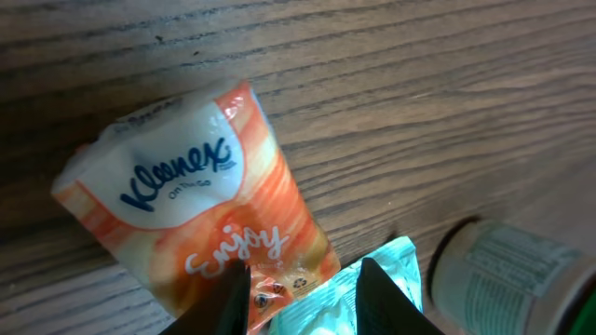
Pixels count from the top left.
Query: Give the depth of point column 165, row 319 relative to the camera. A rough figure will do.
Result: It's 11 centimeters away.
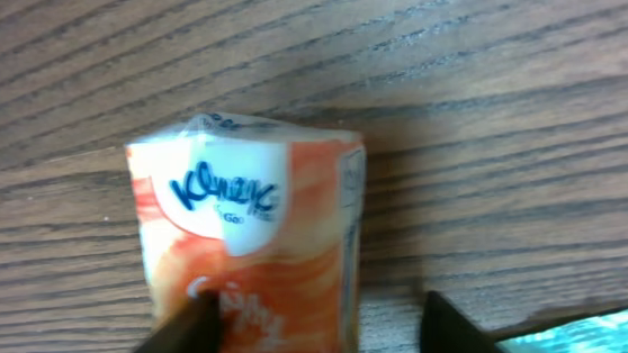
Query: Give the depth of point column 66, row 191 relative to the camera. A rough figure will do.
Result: It's 11 centimeters away.
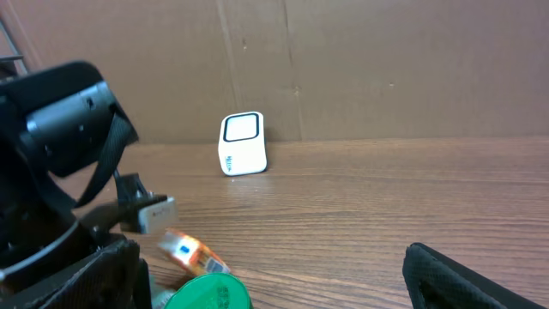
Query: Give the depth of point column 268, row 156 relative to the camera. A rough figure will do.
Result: It's 60 centimeters away.
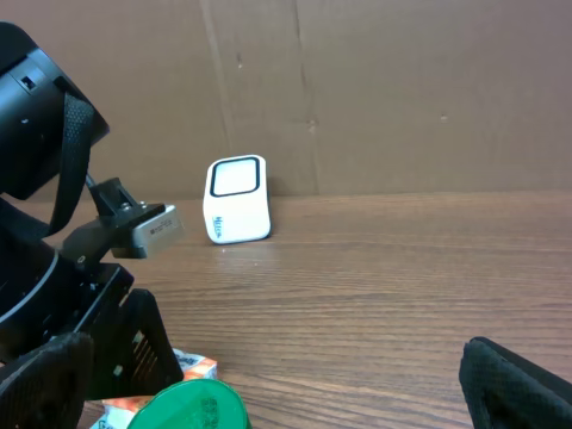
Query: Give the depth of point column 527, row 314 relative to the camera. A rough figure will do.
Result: It's 35 centimeters away.
